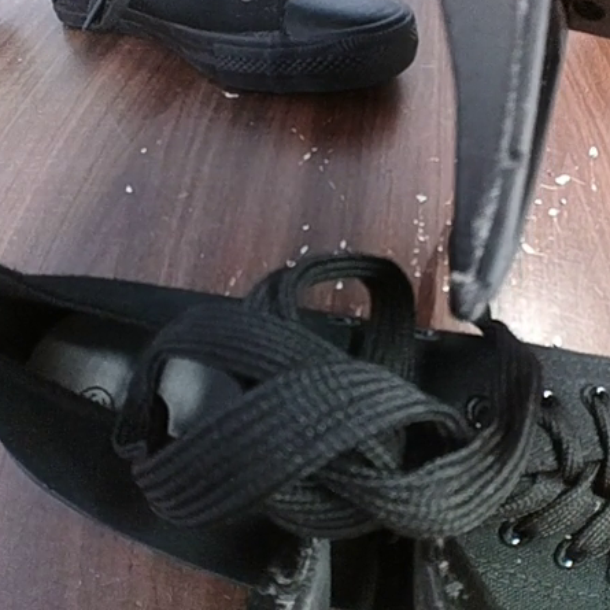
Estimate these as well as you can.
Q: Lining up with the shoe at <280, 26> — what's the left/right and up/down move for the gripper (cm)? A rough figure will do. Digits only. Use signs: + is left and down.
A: +4, -12
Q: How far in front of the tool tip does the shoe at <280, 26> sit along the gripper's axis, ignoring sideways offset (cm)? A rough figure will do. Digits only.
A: 14
